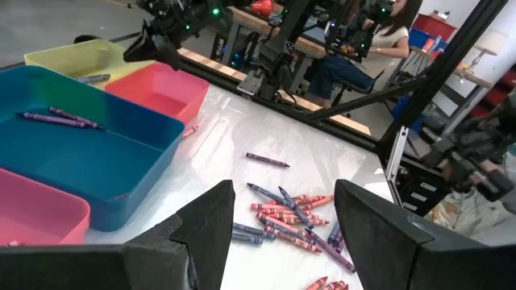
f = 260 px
Input: With pixel x growing to the right, is the gripper's x-coordinate larger or smaller than the blue crayon located at (294,206)'s in the camera image?
Output: smaller
Input: Suppose a grasp at the current spot misses the blue crayon located at (294,206). Seen from the camera, which side of the empty grasp is the blue crayon located at (294,206) on, right or left?
Output: right
